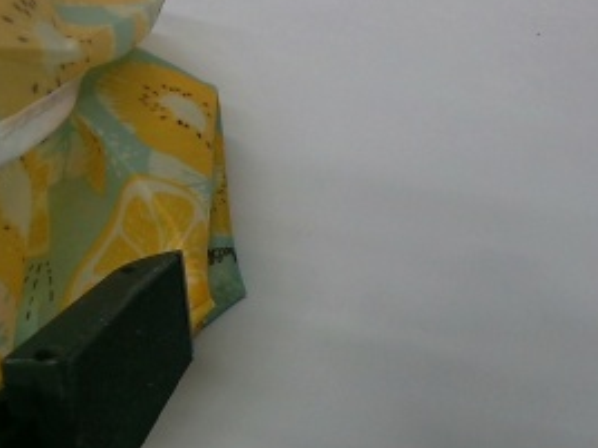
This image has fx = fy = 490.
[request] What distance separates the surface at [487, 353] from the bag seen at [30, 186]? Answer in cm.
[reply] 13.7 cm.
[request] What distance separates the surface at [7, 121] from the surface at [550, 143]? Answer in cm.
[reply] 19.1 cm.
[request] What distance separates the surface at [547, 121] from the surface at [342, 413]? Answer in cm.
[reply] 15.7 cm.
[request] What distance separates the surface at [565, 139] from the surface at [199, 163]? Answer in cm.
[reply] 15.5 cm.
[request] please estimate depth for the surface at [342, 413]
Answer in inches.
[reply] 5.4 in.
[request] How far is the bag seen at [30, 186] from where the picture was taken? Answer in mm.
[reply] 131 mm.
